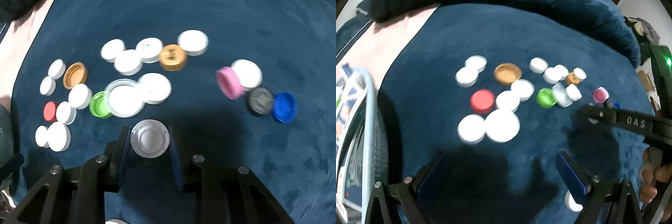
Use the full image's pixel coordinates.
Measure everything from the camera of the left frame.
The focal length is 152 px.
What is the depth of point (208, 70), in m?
0.151
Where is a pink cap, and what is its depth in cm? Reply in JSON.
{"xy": [227, 82], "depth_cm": 12.4}
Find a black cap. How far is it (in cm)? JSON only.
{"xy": [260, 100], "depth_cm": 11.3}
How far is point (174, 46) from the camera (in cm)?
16.1
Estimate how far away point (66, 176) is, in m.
0.068
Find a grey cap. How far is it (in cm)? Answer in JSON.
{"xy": [150, 138], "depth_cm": 11.4}
